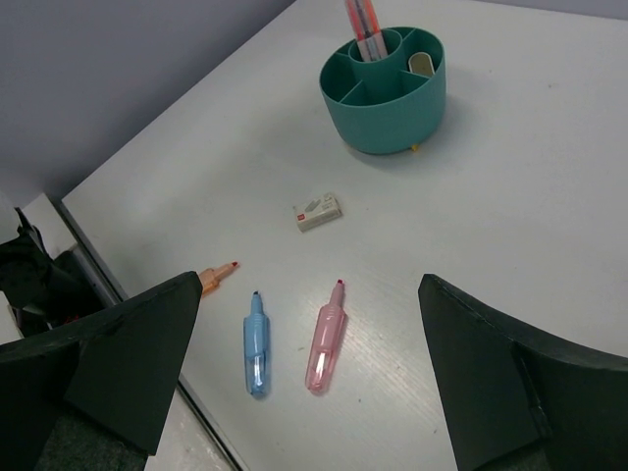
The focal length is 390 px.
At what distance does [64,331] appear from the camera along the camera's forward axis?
88 millimetres

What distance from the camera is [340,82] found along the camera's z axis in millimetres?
505

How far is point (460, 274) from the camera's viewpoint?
15.08 inches

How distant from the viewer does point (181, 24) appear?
735mm

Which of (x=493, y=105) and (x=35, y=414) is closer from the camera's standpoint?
(x=35, y=414)

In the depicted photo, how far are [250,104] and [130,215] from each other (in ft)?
0.88

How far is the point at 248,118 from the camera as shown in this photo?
0.64 metres

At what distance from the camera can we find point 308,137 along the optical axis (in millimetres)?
565

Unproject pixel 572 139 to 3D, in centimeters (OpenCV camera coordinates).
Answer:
(27.9, -10.4, 42.5)

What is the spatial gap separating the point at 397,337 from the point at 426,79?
27.4 centimetres

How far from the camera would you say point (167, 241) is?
54.0cm

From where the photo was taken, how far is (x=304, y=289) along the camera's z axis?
0.43 meters

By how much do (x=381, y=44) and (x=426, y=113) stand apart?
0.315 ft

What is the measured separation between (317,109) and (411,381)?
41.7cm

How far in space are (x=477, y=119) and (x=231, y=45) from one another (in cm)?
58.1

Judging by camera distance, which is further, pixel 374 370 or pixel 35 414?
pixel 374 370

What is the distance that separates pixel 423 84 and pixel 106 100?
594 millimetres

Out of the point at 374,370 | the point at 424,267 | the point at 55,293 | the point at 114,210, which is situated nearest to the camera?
the point at 374,370

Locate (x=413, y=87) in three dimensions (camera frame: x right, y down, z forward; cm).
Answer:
(10.4, -16.6, 43.8)

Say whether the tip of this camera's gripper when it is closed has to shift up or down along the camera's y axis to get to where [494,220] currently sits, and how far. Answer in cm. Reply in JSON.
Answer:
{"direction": "up", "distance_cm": 3.2}

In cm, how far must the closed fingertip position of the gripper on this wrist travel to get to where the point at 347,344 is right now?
25.1

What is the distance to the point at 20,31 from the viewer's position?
0.58 m

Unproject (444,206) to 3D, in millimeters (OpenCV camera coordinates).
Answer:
(136, -29, 431)

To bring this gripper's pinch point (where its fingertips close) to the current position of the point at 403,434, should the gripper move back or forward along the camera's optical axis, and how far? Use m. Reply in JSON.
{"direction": "forward", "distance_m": 0.174}

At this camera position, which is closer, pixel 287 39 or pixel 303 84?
pixel 303 84

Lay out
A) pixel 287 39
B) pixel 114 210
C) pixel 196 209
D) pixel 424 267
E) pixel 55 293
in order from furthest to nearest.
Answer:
pixel 287 39 → pixel 114 210 → pixel 196 209 → pixel 55 293 → pixel 424 267

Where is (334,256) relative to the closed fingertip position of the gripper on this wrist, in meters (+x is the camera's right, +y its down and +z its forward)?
(0.019, 0.008, 0.292)
